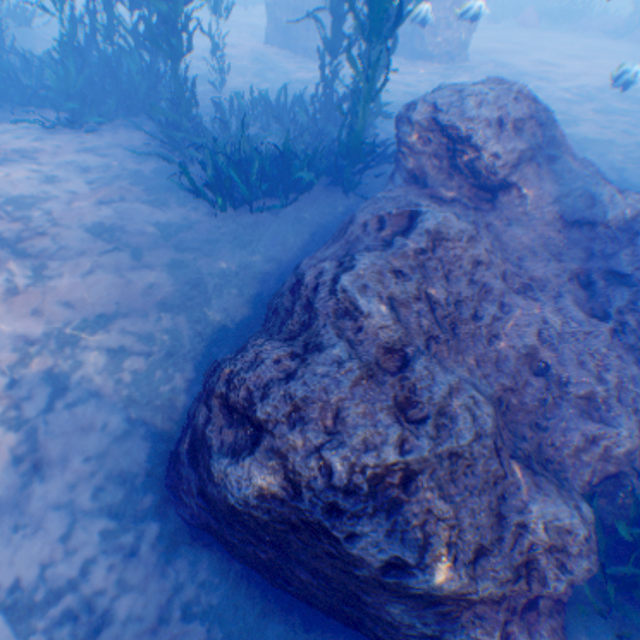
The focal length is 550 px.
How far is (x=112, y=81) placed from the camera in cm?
1090

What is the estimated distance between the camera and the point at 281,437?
398 centimetres

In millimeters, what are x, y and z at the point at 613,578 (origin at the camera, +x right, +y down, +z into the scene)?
(2538, 2297, 5279)

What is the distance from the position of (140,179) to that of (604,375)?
6.84m

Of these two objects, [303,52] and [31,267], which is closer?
[31,267]

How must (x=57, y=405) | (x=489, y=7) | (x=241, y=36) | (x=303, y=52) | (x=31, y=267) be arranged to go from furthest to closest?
(x=489, y=7)
(x=241, y=36)
(x=303, y=52)
(x=31, y=267)
(x=57, y=405)

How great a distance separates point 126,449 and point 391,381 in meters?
2.77

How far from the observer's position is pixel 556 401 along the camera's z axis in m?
5.45

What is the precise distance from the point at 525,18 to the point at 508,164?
960 inches

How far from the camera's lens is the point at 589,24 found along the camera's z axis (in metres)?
27.3

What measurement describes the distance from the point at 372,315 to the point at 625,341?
3.00 meters

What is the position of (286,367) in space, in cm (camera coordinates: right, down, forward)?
(-28, 37, 426)

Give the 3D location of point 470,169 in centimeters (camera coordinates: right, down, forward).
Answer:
(171, -177, 685)

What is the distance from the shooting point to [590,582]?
530cm

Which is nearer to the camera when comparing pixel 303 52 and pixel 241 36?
pixel 303 52

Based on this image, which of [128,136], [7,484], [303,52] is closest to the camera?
[7,484]

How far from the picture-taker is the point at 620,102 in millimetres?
15500

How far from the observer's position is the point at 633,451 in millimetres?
5777

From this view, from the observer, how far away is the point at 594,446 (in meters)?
5.33

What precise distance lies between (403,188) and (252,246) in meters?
2.05

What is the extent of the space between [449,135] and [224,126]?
472cm

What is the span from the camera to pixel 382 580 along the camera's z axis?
3.88 meters
